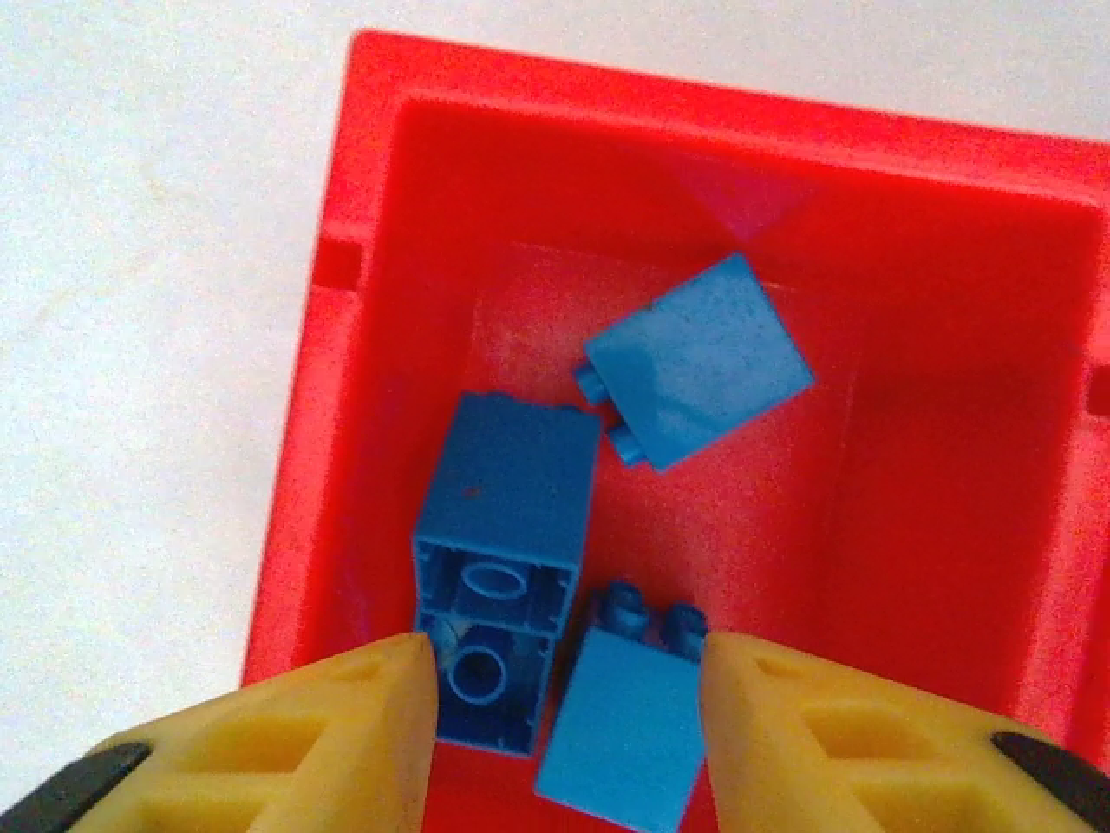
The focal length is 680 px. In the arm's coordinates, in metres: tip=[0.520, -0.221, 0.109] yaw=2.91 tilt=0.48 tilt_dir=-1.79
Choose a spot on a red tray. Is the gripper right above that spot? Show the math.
Red tray: pixel (904, 524)
Going straight down, the gripper lands at: (568, 598)
Offset right in the image ≈ 0.066 m
Offset up in the image ≈ 0.013 m
Image right, in the arm's axes = (cos(yaw), sin(yaw)) = (cos(2.91), sin(2.91)) = (-0.973, 0.230)
Image up, in the arm's axes = (-sin(yaw), cos(yaw)) = (-0.230, -0.973)
Move = offset right × image right + offset up × image up = 0.066 × (-0.973, 0.230) + 0.013 × (-0.230, -0.973) = (-0.067, 0.003) m
Target = tip + move = (0.520, -0.221) + (-0.067, 0.003) = (0.453, -0.218) m
Distance to move = √((-0.067)² + 0.003²) = 0.067 m
Lined up (within 0.02 m)? 0.067 ≥ 0.02, so no
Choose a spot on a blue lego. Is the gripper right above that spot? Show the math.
Blue lego: pixel (706, 356)
Going straight down, the gripper lands at: (568, 598)
Offset right in the image ≈ 0.029 m
Offset up in the image ≈ 0.048 m
Image right, in the arm's axes = (cos(yaw), sin(yaw)) = (cos(2.91), sin(2.91)) = (-0.973, 0.230)
Image up, in the arm's axes = (-sin(yaw), cos(yaw)) = (-0.230, -0.973)
Move = offset right × image right + offset up × image up = 0.029 × (-0.973, 0.230) + 0.048 × (-0.230, -0.973) = (-0.039, -0.040) m
Target = tip + move = (0.520, -0.221) + (-0.039, -0.040) = (0.481, -0.261) m
Distance to move = √((-0.039)² + (-0.040)²) = 0.056 m
Lined up (within 0.02 m)? 0.056 ≥ 0.02, so no
